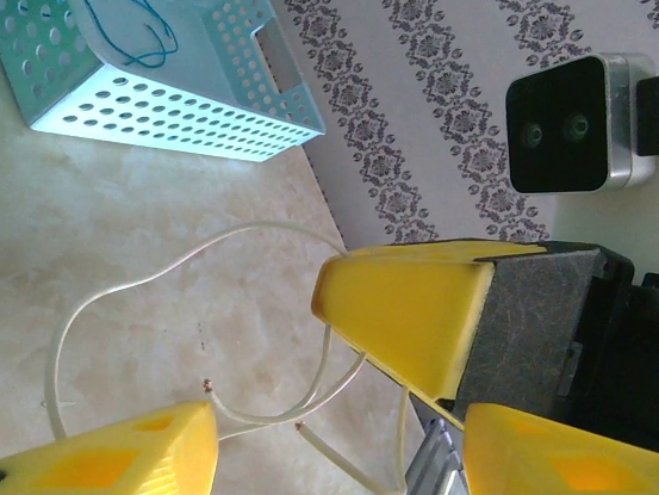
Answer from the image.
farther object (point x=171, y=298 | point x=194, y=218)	Point x=194, y=218.
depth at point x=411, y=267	11 centimeters.
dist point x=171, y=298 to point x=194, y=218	8 centimeters.
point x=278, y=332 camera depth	43 centimeters.
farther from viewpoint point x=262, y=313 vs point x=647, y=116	Point x=262, y=313.
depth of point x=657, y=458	7 centimeters.
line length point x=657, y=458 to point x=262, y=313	37 centimeters.
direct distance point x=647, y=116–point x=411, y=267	9 centimeters.
